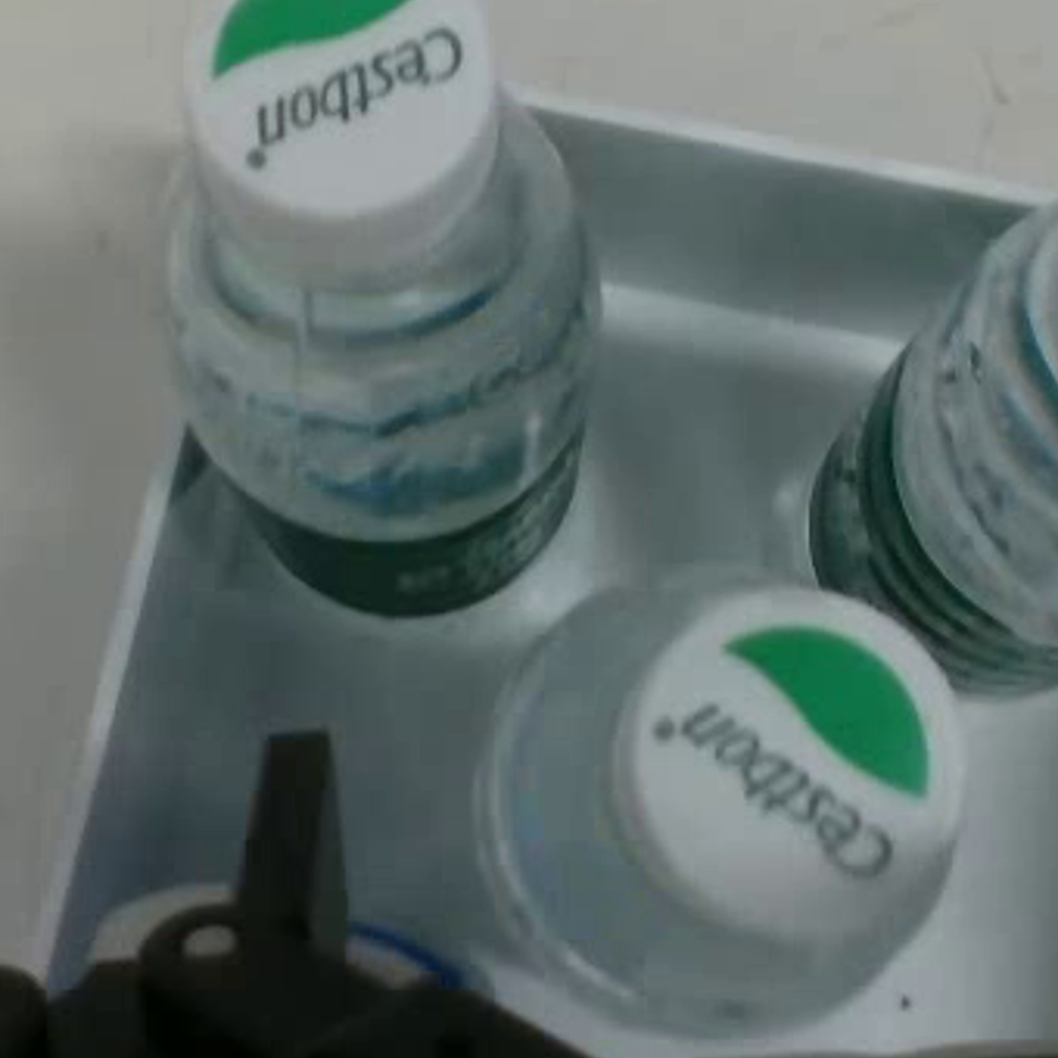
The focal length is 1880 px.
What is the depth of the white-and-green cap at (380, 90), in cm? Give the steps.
Real size ≈ 3.0 cm
Endpoints: (192, 125), (492, 70)
Size in pixels = sqrt((492 - 192)^2 + (125 - 70)^2) = 305 px
Distance from the camera = focal length * real size / size in pixels = 1880 * 3.0 / 305 = 18.5 cm
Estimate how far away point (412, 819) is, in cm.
35.7
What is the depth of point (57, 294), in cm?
38.2
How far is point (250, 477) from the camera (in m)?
0.252
